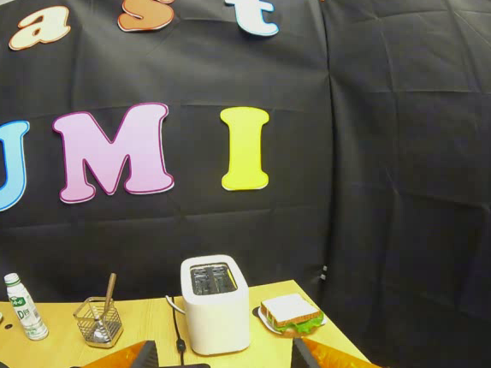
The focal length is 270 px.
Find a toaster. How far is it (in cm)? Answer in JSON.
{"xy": [211, 278], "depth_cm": 54.7}
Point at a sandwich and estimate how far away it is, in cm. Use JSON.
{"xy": [292, 315], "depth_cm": 53.5}
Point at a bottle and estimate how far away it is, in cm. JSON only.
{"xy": [33, 325], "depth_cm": 51.5}
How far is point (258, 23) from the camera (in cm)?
78.5
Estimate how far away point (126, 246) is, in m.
0.852
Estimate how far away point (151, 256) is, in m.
0.878
